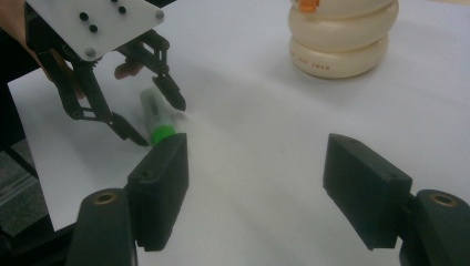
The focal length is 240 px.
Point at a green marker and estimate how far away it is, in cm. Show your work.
Location: (161, 128)
Edge pixels: (145, 119), (166, 111)
Size in pixels = sqrt((166 - 145)^2 + (119 - 111)^2) = 22 px
Real size ≈ 2.3 cm
Depth = focal length * real size / size in pixels = 240 * 2.3 / 22 = 25.1 cm
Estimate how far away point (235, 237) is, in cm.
17.0
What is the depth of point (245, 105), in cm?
25.7
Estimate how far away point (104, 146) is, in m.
0.256
